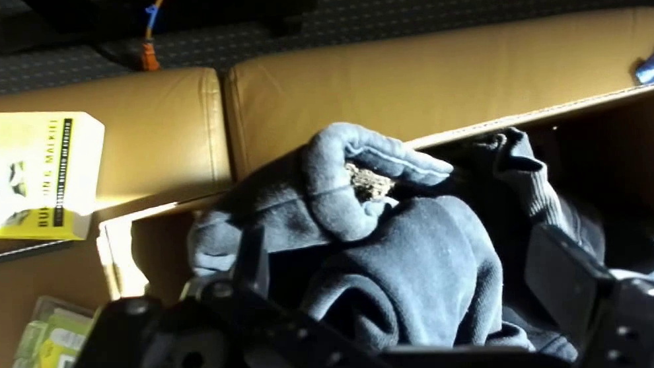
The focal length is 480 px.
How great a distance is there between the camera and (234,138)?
608mm

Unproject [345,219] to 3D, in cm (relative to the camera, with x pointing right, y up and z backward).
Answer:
(0.9, -1.8, -24.6)

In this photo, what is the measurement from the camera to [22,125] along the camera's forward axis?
0.525 meters

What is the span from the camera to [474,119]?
2.038 feet

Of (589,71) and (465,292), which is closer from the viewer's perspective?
(465,292)

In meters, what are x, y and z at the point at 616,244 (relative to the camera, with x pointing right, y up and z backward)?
(0.194, -0.041, -0.331)

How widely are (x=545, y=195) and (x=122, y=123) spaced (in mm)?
491

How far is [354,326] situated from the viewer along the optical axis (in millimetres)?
239

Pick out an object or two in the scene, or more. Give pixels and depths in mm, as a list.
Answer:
- hoodie (427, 263): 247 mm

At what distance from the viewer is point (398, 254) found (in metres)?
0.245

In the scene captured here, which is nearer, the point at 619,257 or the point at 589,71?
the point at 619,257

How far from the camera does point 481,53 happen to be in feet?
2.093

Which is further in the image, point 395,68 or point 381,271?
point 395,68

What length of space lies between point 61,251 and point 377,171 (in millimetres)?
415

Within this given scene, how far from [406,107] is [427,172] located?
342 mm

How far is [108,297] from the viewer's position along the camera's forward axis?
51.5 cm

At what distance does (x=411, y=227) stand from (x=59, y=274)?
435mm

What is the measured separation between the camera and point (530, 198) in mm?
300
